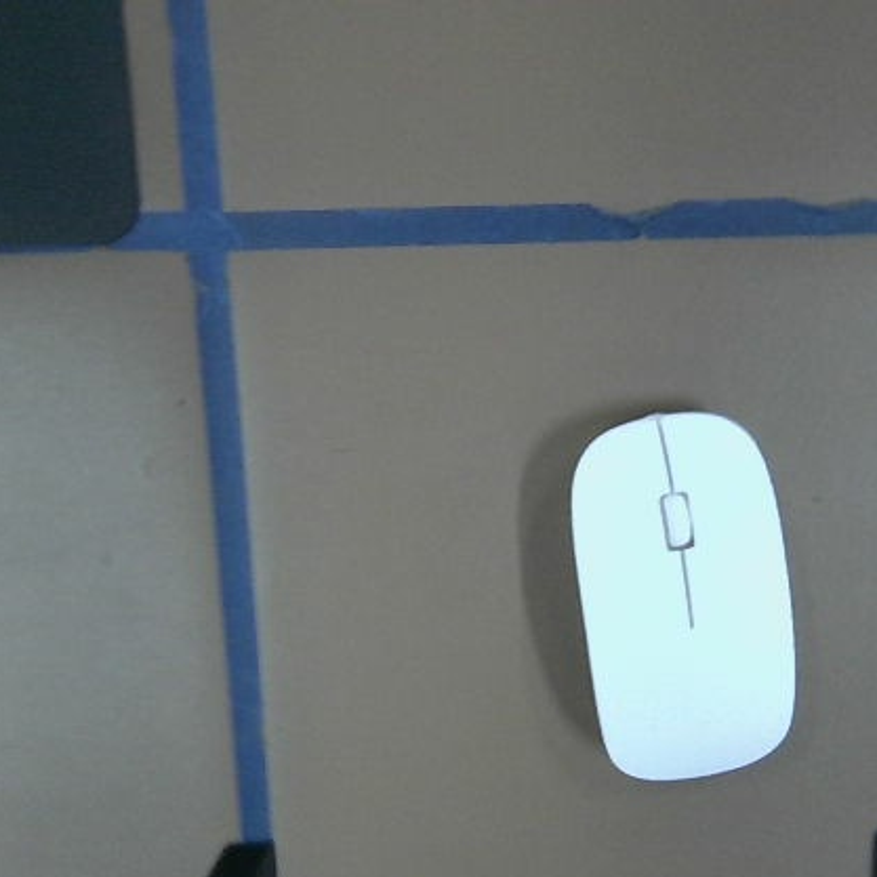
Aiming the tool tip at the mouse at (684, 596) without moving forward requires 1.6 inches right and 0.7 inches up.
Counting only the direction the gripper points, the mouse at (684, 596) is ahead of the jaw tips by 4.9 inches.
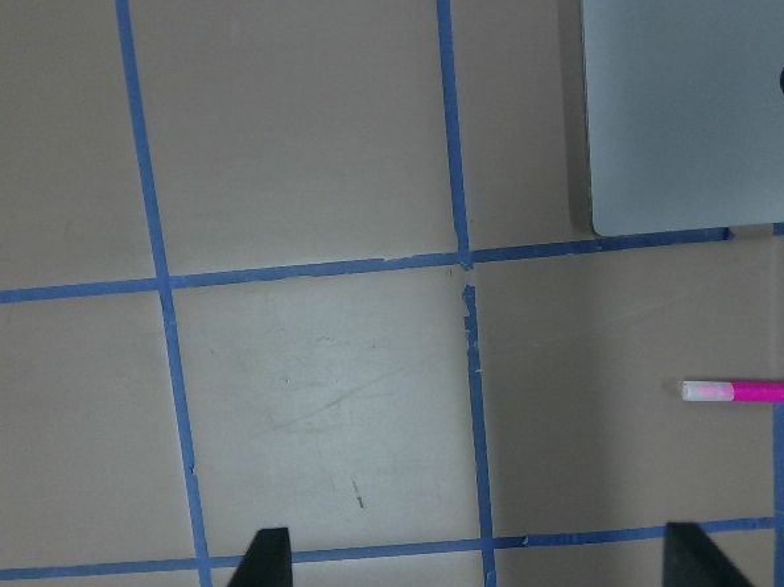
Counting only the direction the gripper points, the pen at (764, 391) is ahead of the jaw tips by 12.6 inches.
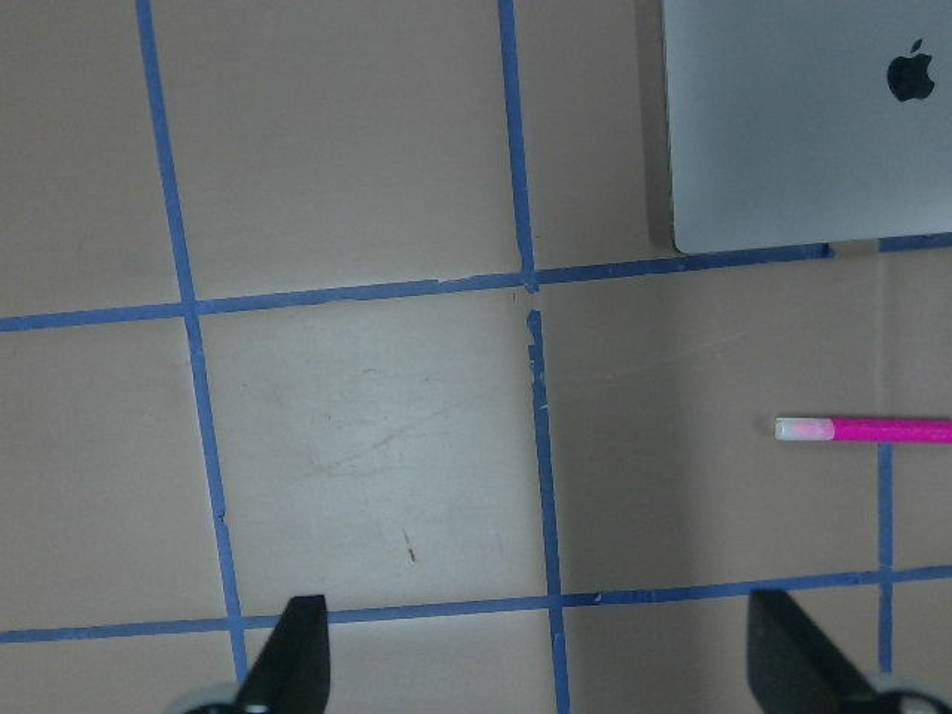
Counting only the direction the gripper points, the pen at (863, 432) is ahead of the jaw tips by 12.6 inches.
